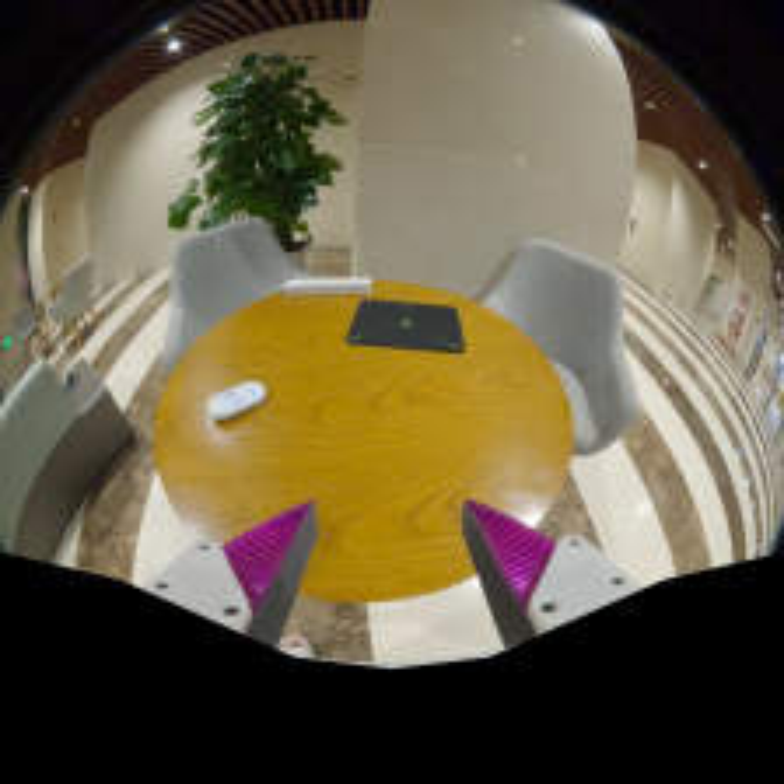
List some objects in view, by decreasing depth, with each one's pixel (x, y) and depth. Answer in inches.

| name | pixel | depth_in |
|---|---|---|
| gray chair | [222, 271] | 44.0 |
| gray chair | [568, 302] | 42.4 |
| white rectangular box | [320, 285] | 30.1 |
| black laptop | [376, 323] | 26.5 |

